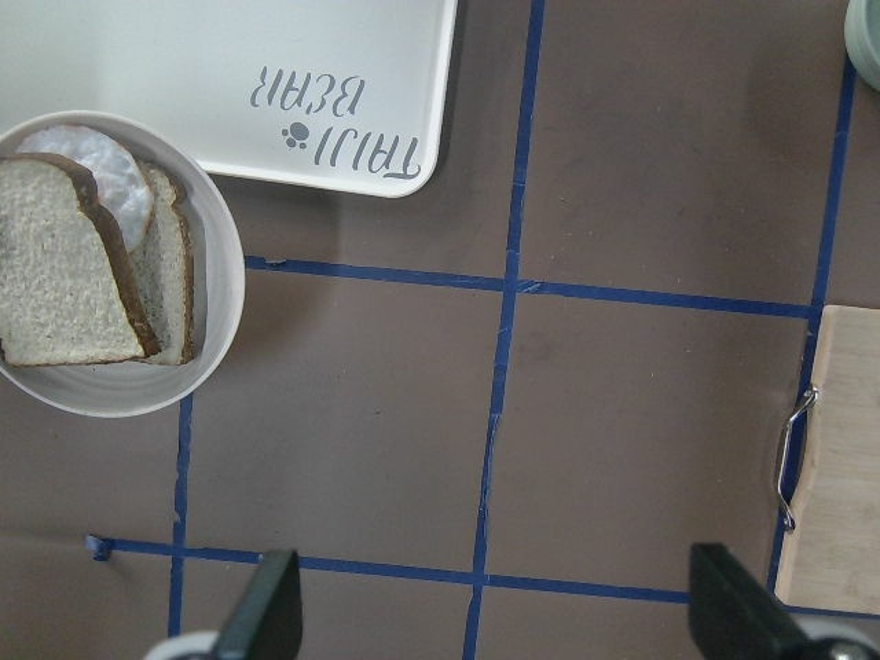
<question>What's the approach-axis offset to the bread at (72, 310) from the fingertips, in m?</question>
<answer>0.234 metres.</answer>
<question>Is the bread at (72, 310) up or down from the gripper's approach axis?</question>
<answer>Up.</answer>
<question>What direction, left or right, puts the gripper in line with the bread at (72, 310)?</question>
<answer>Left.</answer>
